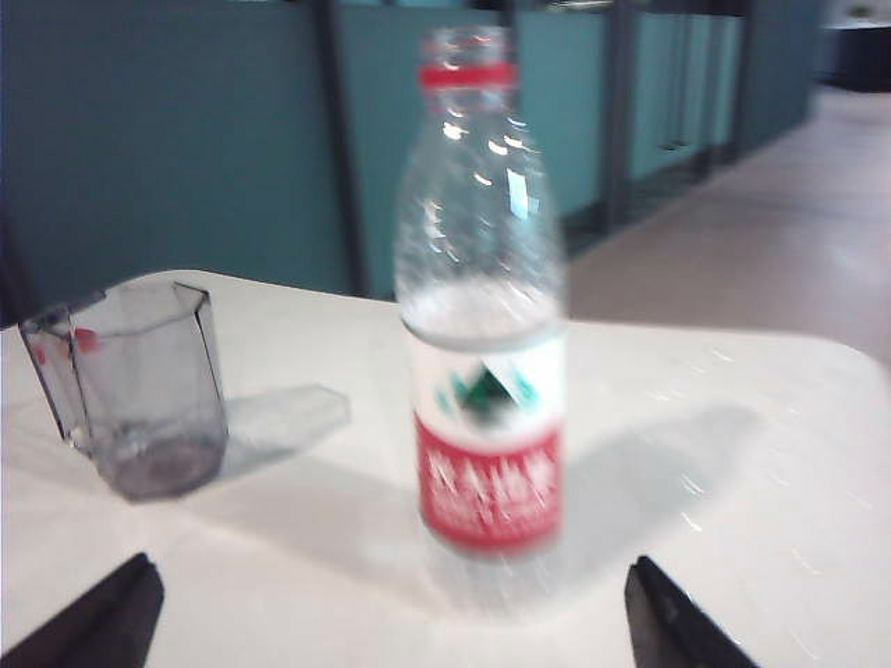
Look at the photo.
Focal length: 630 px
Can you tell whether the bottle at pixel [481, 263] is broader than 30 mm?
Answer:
yep
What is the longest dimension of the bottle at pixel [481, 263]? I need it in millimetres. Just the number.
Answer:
195
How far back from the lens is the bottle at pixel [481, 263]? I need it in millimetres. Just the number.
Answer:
216
